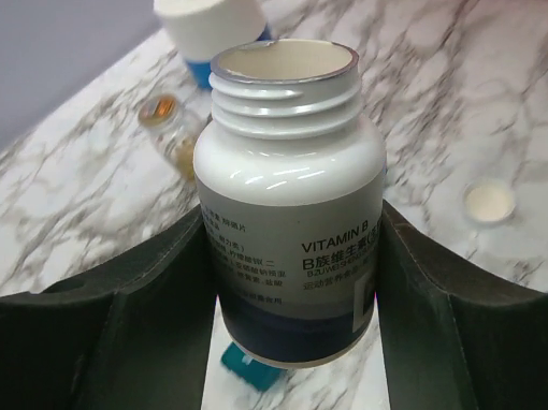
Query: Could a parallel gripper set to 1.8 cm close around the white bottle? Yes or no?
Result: no
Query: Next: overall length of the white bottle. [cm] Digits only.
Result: 9.0
